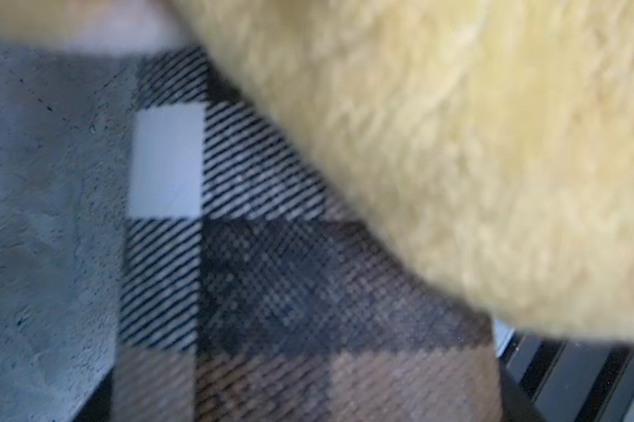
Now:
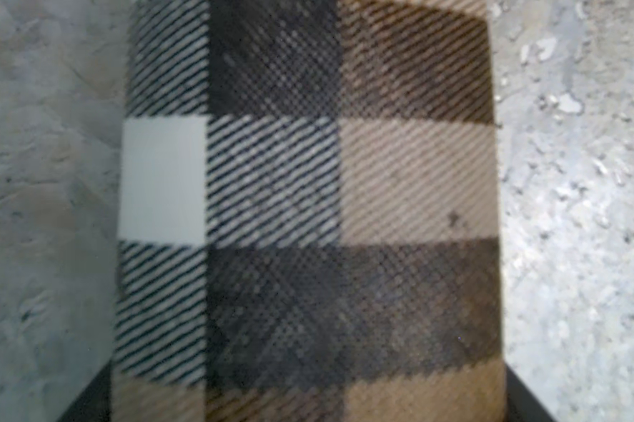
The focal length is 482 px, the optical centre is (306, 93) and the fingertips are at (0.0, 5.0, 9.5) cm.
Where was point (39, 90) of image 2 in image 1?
[1, 193]
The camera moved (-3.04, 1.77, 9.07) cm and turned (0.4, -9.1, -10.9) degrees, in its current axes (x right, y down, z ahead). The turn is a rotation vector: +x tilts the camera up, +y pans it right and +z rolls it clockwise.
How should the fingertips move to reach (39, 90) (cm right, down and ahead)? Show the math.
In image 1: (1, 193)
Lens distortion: small, but non-square pixels can throw off triangulation
Estimated depth ~ 10.5 cm
Right of the camera = (x - centre x) * depth / focal length = (39 - 306) * 10.5 / 482 = -5.8 cm
Down from the camera = (y - centre y) * depth / focal length = (90 - 93) * 10.5 / 482 = -0.1 cm
Offset = (right, down, depth) - fingertips = (-5.8, -0.1, 10.5) - (0.0, 5.0, 9.5) = (-5.8, -5.1, 1.0) cm
Between the fingers? no
